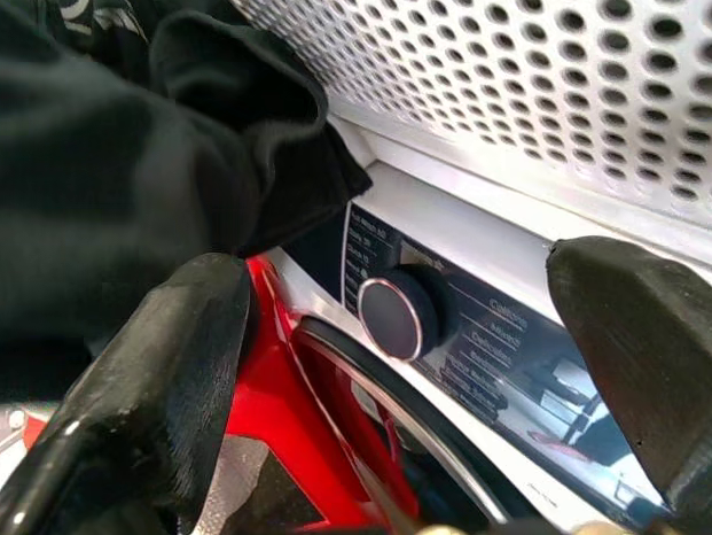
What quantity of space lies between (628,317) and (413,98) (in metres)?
0.101

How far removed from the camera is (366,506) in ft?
1.987

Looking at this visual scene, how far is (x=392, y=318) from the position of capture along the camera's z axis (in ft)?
0.790

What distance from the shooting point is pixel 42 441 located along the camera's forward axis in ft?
0.172

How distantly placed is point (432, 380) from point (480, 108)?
7.13 inches

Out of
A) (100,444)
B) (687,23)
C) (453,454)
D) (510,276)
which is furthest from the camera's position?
(453,454)

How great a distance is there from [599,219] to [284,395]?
363 millimetres

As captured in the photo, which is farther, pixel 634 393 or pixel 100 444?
pixel 634 393

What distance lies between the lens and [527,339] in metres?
0.193

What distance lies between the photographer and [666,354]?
0.066 m

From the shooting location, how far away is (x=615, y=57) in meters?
0.087

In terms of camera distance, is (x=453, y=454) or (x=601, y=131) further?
(x=453, y=454)

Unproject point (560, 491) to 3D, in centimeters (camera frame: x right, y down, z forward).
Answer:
(9.9, 10.9, 22.4)

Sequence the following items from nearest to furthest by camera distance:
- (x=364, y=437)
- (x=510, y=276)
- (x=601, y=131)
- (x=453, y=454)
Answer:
1. (x=601, y=131)
2. (x=510, y=276)
3. (x=453, y=454)
4. (x=364, y=437)

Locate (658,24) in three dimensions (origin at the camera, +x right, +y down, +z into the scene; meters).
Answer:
(0.054, -0.043, 0.080)

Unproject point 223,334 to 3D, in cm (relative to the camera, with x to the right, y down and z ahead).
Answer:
(-2.3, 1.1, 7.9)

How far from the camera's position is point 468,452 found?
0.908 ft

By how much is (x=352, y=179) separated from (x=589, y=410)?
0.141 metres

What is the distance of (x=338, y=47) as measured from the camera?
15.2cm

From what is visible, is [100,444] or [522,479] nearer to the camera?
[100,444]

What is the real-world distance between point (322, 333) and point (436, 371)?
14.0 centimetres

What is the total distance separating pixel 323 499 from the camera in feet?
1.820

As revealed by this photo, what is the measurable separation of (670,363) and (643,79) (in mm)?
55
